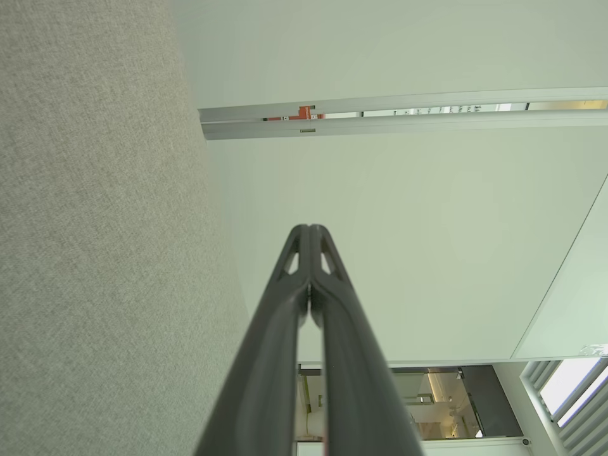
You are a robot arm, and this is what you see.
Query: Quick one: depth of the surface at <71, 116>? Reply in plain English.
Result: The estimated depth of the surface at <71, 116> from the camera is 0.176 m.
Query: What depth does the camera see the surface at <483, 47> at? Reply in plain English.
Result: The surface at <483, 47> sits 0.592 m from the camera.
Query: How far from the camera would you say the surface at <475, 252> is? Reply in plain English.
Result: The distance between the lens and the surface at <475, 252> is 0.914 m.
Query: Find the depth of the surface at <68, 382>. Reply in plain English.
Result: As far as I can tell, the surface at <68, 382> is 0.174 m from the camera.
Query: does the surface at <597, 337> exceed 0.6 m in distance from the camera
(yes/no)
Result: Yes.
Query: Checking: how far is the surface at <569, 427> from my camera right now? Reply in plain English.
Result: The surface at <569, 427> sits 2.299 m from the camera.
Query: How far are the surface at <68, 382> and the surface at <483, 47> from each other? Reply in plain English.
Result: The distance separating the surface at <68, 382> and the surface at <483, 47> is roughly 0.787 m.
